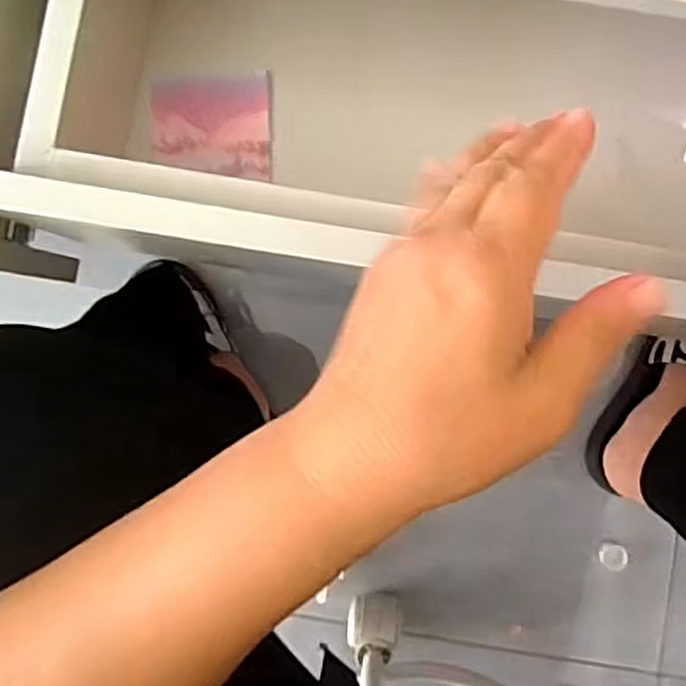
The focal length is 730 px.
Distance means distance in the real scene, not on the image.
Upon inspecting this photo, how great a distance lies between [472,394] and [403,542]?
1.796 ft

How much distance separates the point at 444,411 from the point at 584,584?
0.618 meters

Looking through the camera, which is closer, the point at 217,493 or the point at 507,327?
the point at 507,327

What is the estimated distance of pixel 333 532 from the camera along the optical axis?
217 millimetres

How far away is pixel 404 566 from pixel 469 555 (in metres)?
0.064

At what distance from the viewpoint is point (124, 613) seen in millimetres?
226

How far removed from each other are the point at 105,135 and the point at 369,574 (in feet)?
1.578

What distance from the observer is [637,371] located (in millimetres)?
700

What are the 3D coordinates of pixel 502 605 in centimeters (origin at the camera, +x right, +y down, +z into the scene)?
(16.5, 26.2, 74.8)

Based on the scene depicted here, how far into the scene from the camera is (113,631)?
8.80 inches

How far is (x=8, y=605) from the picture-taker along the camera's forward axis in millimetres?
250

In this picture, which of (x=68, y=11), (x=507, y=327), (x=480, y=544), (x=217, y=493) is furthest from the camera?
(x=480, y=544)

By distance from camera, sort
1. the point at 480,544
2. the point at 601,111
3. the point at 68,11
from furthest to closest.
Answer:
the point at 480,544 → the point at 601,111 → the point at 68,11

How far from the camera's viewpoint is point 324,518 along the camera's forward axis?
21.5 cm

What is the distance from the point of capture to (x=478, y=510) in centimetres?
71.4

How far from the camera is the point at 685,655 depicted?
72.3 centimetres

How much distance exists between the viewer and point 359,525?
217 millimetres

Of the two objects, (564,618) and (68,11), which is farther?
(564,618)

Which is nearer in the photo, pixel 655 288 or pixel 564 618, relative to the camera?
pixel 655 288

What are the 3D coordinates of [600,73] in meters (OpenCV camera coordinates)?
(0.193, -0.200, 0.512)

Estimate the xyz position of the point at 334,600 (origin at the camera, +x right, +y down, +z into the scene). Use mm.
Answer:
(-3, 247, 733)

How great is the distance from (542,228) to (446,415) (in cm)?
6.4

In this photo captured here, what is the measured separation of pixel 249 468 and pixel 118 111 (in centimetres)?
31.0
